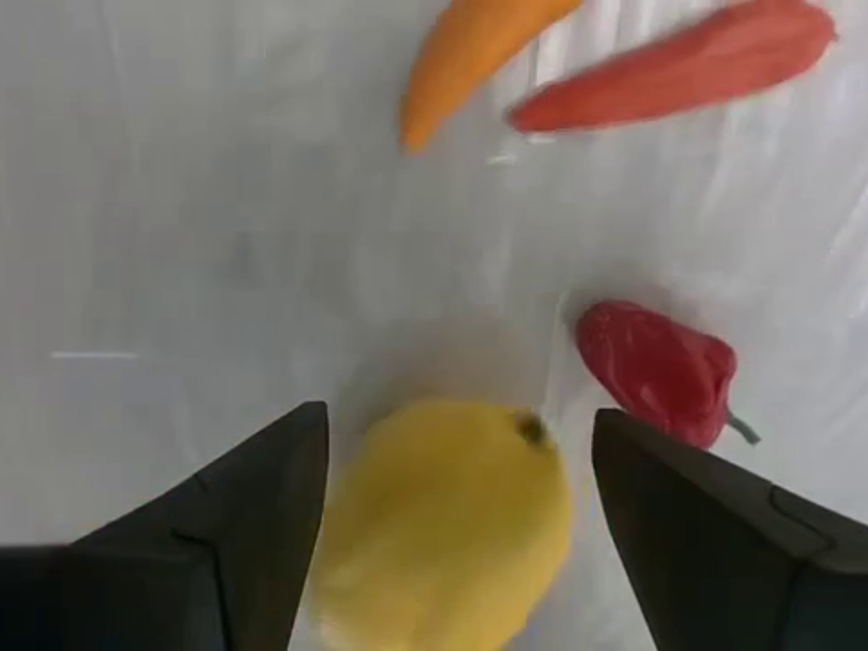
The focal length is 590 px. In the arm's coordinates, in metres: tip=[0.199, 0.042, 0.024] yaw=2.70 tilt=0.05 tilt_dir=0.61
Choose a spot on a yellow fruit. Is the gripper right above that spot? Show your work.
Yellow fruit: pixel (451, 525)
Going straight down, the gripper lands at: (467, 389)
Gap right in the picture ≈ -0.003 m
Gap up in the picture ≈ -0.016 m
Picture right, in the arm's axes = (cos(yaw), sin(yaw)) = (cos(2.70), sin(2.70)) = (-0.904, 0.427)
Picture up, in the arm's axes = (-sin(yaw), cos(yaw)) = (-0.427, -0.904)
Move = gap right × picture right + gap up × picture up = -0.003 × (-0.904, 0.427) + (-0.016) × (-0.427, -0.904) = (0.010, 0.013) m
Goal = tip + move = (0.199, 0.042) + (0.010, 0.013) = (0.209, 0.055) m
Distance to move = √(0.010² + 0.013²) = 0.016 m
Lined up (within 0.02 m)? 0.016 < 0.02, so yes
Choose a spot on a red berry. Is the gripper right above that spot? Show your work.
Red berry: pixel (664, 371)
Going straight down, the gripper lands at: (467, 389)
Gap right in the picture ≈ 0.039 m
Gap up in the picture ≈ 0.006 m
Picture right, in the arm's axes = (cos(yaw), sin(yaw)) = (cos(2.70), sin(2.70)) = (-0.904, 0.427)
Picture up, in the arm's axes = (-sin(yaw), cos(yaw)) = (-0.427, -0.904)
Move = gap right × picture right + gap up × picture up = 0.039 × (-0.904, 0.427) + 0.006 × (-0.427, -0.904) = (-0.038, 0.011) m
Goal = tip + move = (0.199, 0.042) + (-0.038, 0.011) = (0.161, 0.053) m
Distance to move = √((-0.038)² + 0.011²) = 0.040 m
Lined up (within 0.02 m)? 0.040 ≥ 0.02, so no
